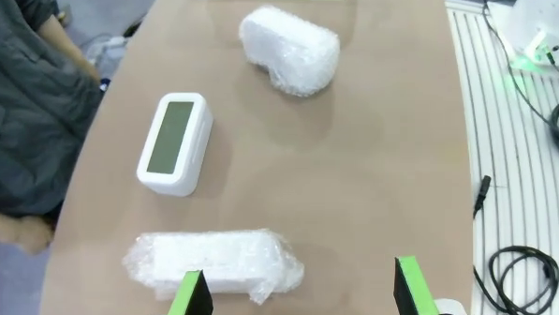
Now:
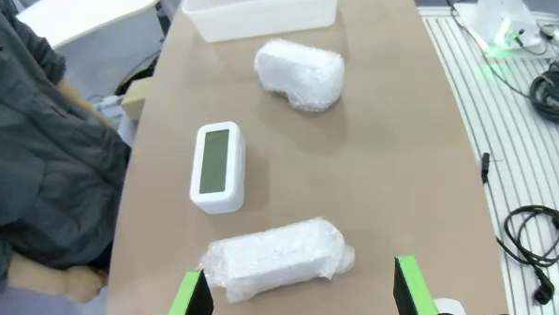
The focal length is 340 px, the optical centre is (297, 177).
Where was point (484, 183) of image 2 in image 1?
[477, 210]
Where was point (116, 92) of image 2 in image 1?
[125, 33]
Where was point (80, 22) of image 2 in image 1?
out of view
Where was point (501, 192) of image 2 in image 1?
[494, 224]
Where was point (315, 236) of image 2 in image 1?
[252, 252]
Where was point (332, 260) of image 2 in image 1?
[267, 283]
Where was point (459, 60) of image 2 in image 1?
[480, 64]
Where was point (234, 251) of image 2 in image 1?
[163, 249]
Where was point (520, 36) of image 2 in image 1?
[553, 52]
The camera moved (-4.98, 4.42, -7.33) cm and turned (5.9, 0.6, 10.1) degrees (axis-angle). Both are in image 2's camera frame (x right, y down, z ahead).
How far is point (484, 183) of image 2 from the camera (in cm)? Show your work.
Same point in image 1: (477, 210)
Lens distortion: too large to triangulate
Depth ≈ 59.7 cm
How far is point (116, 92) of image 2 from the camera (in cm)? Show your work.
Same point in image 1: (125, 33)
Lens distortion: too large to triangulate
Depth ≈ 202.6 cm
